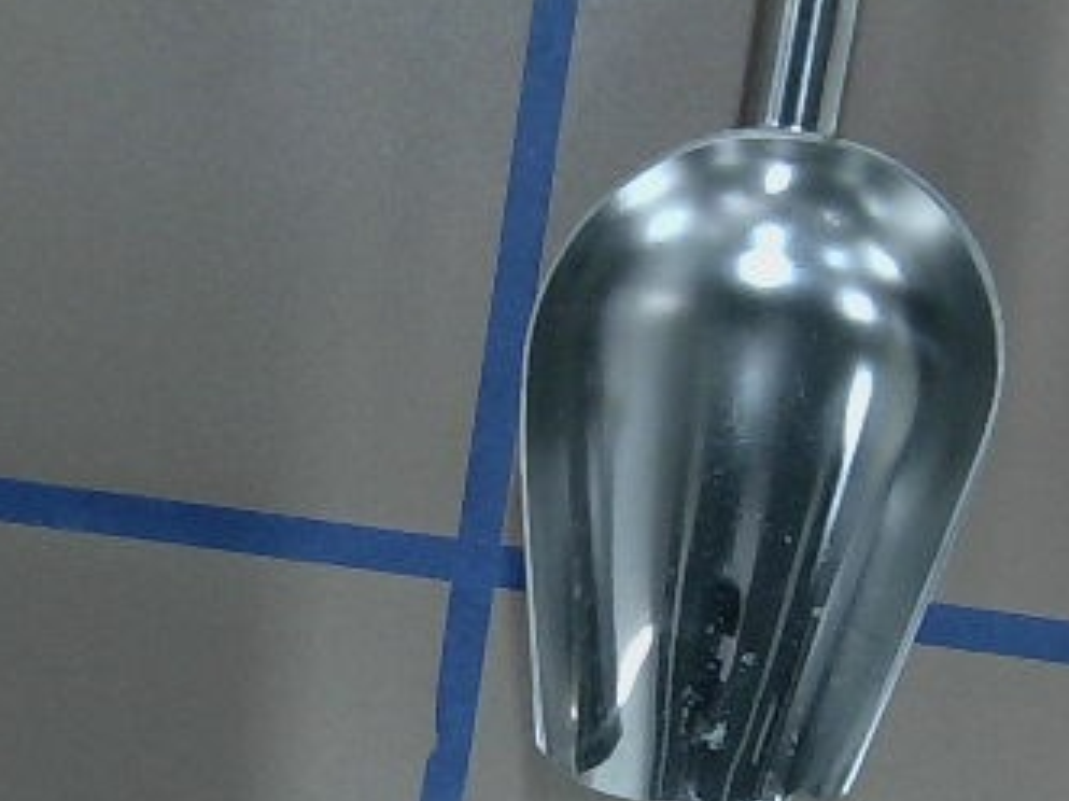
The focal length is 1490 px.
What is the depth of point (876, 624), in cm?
31.3
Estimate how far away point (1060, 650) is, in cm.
34.5
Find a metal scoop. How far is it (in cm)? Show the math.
Pixel: (763, 353)
Opposite edges: (534, 319), (999, 319)
Span in the image = 999 - 534 = 465 px
Physical span ~ 9.3 cm
Depth = focal length * physical span / span in the image = 1490 * 9.3 / 465 = 29.8 cm
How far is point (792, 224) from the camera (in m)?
0.29
